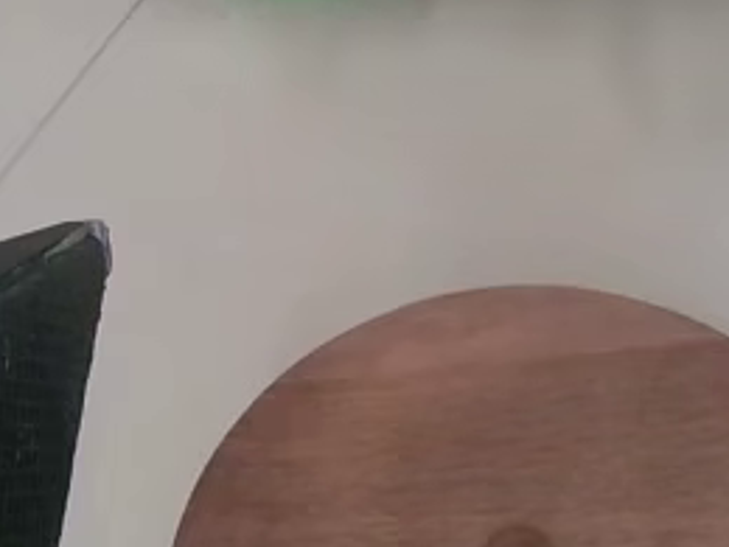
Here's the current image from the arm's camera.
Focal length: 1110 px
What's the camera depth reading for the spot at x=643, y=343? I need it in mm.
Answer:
242 millimetres
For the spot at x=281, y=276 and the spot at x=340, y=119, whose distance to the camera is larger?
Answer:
The spot at x=340, y=119
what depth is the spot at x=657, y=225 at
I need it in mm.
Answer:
281 millimetres
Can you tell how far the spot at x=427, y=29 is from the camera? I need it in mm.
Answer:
364 millimetres
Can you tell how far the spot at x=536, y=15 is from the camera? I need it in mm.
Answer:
358 millimetres
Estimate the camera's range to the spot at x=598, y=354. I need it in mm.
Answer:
243 millimetres
